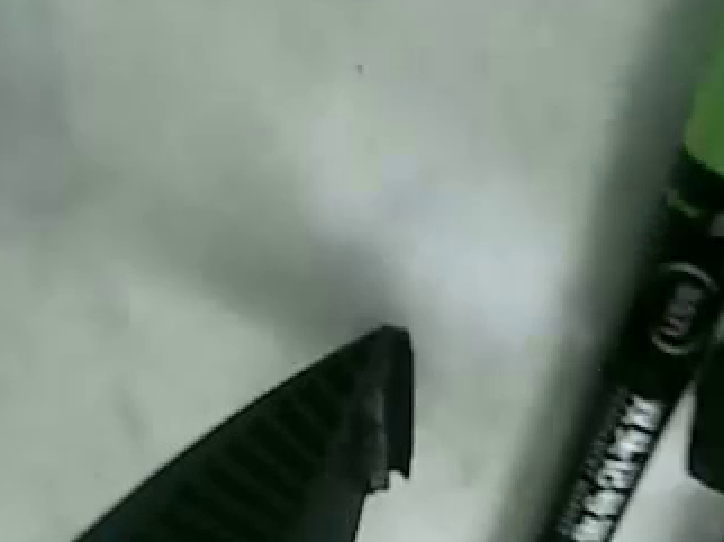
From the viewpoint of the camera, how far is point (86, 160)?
0.119 metres

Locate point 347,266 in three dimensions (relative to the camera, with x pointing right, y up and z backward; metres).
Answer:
(-0.002, 0.001, -0.121)

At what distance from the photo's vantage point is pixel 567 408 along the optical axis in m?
0.130

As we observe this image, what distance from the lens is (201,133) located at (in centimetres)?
11.4

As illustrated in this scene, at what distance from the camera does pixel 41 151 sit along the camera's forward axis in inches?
4.71

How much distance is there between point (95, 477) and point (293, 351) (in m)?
0.038

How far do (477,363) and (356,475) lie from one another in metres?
0.021

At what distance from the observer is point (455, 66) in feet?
0.344

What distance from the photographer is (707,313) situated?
4.25 inches

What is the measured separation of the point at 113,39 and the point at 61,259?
0.099 ft

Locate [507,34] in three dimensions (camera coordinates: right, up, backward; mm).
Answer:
(15, 24, -102)

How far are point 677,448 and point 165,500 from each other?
65mm

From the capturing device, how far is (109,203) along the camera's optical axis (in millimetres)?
122

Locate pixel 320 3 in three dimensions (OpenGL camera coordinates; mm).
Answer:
(-4, 27, -104)

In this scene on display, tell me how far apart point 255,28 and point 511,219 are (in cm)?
3.5

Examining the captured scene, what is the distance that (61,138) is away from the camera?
11.8 cm

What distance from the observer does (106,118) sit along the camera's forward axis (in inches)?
4.56

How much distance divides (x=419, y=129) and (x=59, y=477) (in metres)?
0.076
